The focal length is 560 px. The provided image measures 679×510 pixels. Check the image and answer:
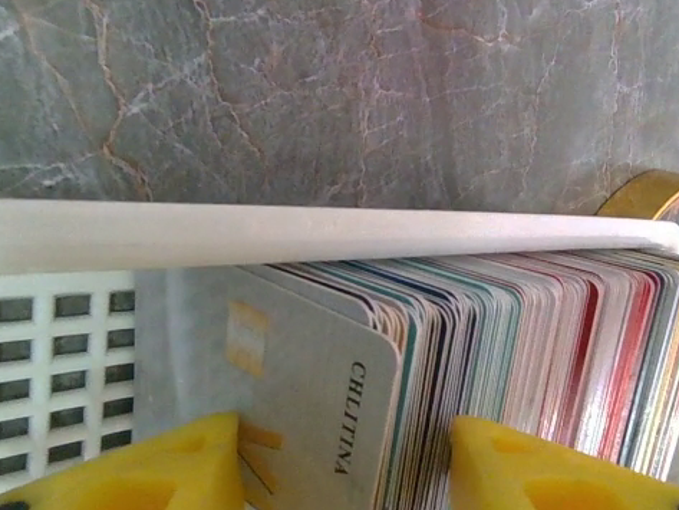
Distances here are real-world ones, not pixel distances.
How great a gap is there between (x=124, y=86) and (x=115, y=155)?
0.012 meters

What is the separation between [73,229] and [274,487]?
0.049m

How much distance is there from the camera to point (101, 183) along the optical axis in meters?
0.102

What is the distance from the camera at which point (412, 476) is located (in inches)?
3.49

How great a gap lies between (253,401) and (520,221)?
0.063 meters

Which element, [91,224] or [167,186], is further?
[167,186]

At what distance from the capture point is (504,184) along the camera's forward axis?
17.5 cm

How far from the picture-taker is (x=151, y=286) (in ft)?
0.337

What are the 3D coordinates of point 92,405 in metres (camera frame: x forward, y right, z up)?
(0.110, -0.048, -0.029)

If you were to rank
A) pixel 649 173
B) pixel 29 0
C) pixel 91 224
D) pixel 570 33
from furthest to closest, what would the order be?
pixel 649 173 → pixel 570 33 → pixel 29 0 → pixel 91 224

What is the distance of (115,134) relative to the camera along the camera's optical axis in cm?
10.1

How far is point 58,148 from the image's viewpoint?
0.316ft

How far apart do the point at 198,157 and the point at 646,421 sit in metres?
0.132

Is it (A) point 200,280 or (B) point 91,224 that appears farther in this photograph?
(A) point 200,280

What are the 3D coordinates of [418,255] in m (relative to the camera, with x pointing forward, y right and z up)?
(0.098, 0.014, 0.000)

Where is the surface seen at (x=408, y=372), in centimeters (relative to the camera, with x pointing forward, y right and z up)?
(8.0, 1.0, -1.7)

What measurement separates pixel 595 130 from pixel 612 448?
0.113 metres

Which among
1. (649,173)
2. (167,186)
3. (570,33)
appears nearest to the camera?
(167,186)

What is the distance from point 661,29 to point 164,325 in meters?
0.211

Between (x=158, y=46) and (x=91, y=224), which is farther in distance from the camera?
(x=158, y=46)

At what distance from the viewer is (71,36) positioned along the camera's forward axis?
0.092 metres

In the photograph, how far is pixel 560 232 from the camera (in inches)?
4.83

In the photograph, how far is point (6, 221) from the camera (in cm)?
5.8
